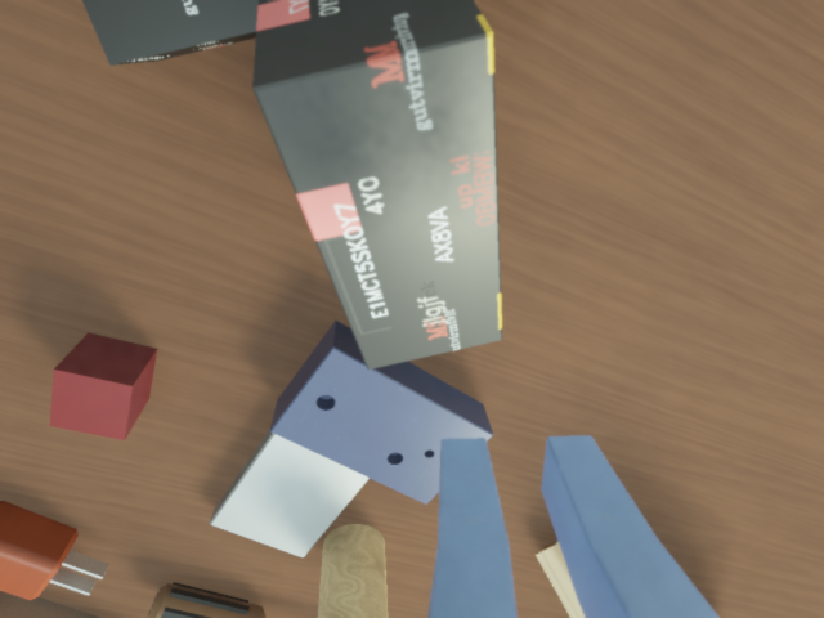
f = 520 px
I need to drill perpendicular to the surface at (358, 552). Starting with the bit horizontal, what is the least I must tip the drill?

~0 deg

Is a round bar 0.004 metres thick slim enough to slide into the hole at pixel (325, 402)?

yes

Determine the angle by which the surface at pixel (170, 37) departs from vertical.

~90 deg

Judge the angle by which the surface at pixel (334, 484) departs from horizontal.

~0 deg

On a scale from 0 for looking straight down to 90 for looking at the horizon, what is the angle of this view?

~27 deg

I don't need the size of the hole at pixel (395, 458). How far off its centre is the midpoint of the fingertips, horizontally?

~0.073 metres

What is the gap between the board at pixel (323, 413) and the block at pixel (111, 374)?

~0.047 metres

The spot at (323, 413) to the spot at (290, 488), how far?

~0.050 metres

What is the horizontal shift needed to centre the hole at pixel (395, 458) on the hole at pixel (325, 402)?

~0.037 metres

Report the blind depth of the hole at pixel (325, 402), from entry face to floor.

~0.007 metres

